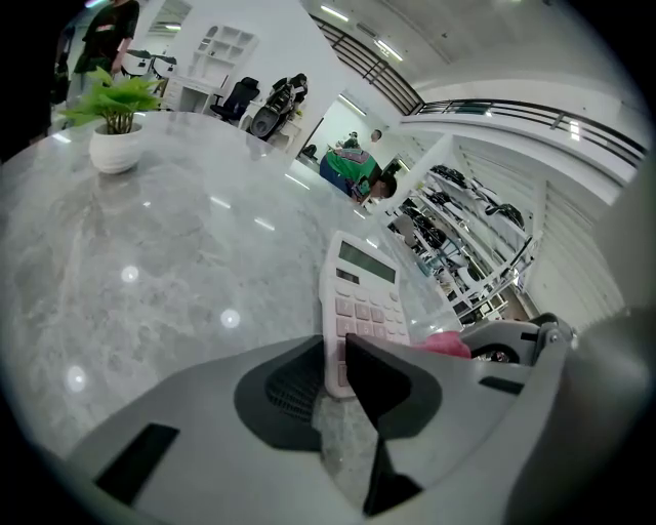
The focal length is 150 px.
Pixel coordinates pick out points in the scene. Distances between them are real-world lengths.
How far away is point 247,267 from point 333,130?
5.344 meters

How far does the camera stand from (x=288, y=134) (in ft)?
7.022

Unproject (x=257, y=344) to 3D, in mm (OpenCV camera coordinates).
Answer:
(-47, 53, 86)

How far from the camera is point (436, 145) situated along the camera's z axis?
1.919m

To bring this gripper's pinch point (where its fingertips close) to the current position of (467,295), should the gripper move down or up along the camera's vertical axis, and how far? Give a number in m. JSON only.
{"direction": "down", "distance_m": 0.283}

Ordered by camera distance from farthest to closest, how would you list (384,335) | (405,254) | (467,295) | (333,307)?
(467,295) > (405,254) > (384,335) > (333,307)

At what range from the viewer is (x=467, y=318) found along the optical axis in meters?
1.511

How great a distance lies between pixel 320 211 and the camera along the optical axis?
0.280 metres

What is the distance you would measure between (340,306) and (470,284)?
5.512 feet

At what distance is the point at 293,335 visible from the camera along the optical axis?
10.4cm

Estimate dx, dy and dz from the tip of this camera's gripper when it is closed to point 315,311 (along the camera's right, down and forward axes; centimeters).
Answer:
(-2.2, -0.9, 2.1)

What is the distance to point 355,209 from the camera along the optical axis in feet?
1.527

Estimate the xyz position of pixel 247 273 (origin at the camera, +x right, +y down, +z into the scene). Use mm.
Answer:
(-66, 10, 112)

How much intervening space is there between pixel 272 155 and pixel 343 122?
5.017 m

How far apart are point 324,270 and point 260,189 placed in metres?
0.163

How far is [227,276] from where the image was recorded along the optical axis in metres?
0.100

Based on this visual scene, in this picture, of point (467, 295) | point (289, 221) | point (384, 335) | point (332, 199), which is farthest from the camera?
point (467, 295)

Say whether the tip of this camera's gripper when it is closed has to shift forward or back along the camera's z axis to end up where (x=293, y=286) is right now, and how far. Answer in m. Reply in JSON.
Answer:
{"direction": "forward", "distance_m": 0.024}

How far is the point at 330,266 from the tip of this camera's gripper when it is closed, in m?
0.058

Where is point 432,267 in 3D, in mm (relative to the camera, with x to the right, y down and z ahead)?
(413, 28, 567)

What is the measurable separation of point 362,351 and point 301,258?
110mm

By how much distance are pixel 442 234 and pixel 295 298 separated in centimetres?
221.2

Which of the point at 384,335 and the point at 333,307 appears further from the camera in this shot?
the point at 384,335

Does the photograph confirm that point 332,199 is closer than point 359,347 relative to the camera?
No

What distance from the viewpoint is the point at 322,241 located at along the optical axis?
8.50 inches

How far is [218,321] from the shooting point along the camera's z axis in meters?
0.079

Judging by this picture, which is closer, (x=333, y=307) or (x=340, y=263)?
(x=333, y=307)
